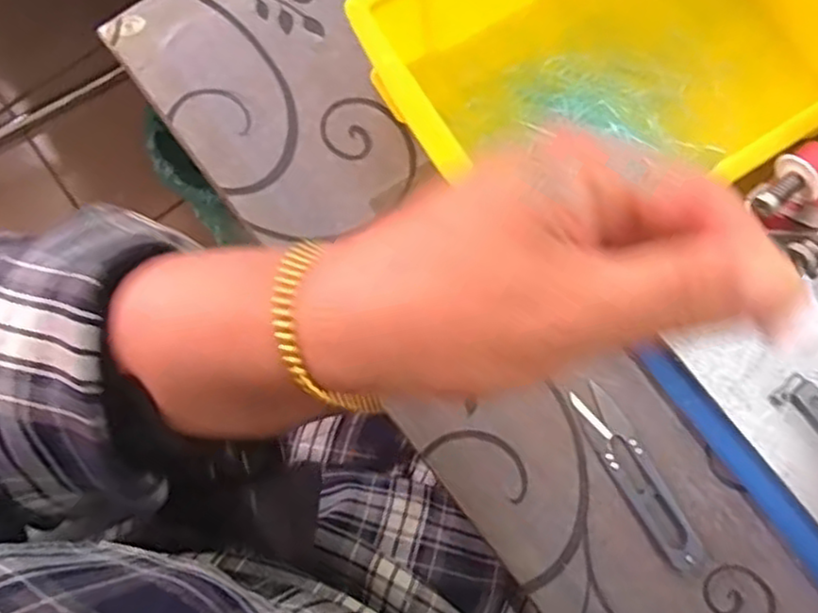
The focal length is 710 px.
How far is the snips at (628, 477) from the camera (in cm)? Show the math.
Endpoints: (579, 384), (694, 573)
Real size ≈ 11.6 cm
Size in the image = √((694 − 579)² + (573 − 384)²) = 221 px
Distance from the camera = focal length × real size ÷ size in the image = 710 × 11.6 ÷ 221 = 37.3 cm
